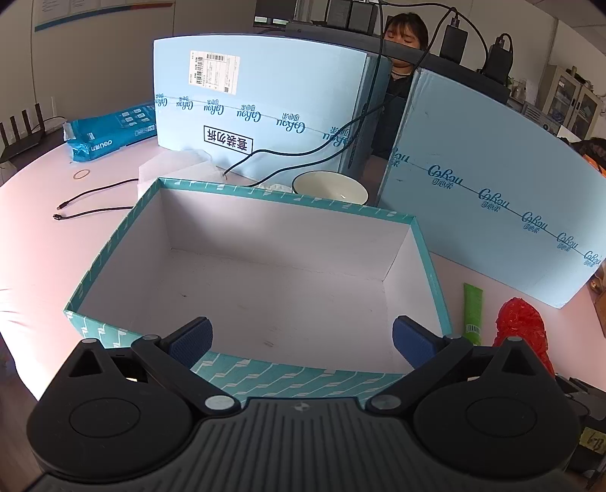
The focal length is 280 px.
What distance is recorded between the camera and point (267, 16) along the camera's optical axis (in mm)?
2353

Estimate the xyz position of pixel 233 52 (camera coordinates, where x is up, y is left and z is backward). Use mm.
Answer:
(335, 112, -374)

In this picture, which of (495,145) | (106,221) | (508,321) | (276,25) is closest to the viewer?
(508,321)

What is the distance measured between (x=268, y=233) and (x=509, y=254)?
1.281ft

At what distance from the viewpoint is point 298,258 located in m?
0.362

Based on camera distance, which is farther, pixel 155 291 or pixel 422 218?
pixel 422 218

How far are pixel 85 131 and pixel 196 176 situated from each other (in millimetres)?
416

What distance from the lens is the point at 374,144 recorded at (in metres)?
0.600

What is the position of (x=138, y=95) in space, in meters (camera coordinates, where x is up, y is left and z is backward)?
(1.166, 1.193, -1.579)

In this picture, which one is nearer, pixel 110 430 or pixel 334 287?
pixel 110 430

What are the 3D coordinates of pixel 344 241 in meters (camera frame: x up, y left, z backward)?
(0.016, -0.051, -0.336)

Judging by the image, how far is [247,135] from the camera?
469 mm

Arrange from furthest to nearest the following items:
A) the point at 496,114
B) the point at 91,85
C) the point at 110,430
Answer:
1. the point at 91,85
2. the point at 496,114
3. the point at 110,430

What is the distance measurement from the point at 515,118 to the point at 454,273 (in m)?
0.265

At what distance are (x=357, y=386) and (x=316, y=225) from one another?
0.194 m

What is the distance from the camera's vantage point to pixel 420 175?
373 millimetres

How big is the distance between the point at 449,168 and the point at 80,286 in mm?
446

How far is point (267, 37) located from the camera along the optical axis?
1.099 feet

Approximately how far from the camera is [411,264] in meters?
0.296

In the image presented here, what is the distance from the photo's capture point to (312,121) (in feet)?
1.300

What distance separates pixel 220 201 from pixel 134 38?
2010 millimetres

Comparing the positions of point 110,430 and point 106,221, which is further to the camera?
point 106,221

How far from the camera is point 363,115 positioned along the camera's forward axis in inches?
14.05
